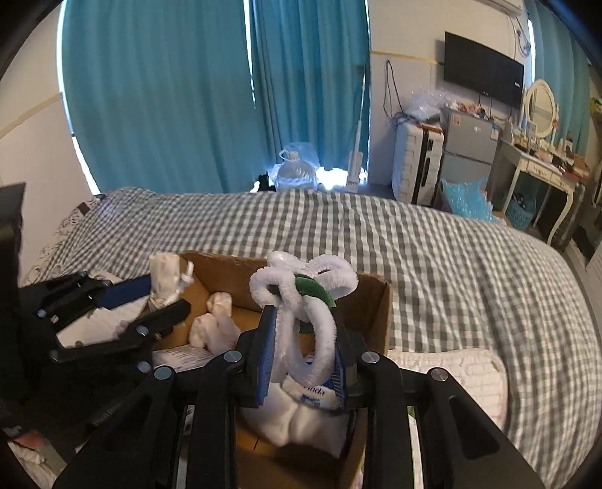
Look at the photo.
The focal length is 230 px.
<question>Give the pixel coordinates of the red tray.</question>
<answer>I don't see a red tray.</answer>
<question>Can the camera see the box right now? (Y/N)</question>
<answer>Y.</answer>
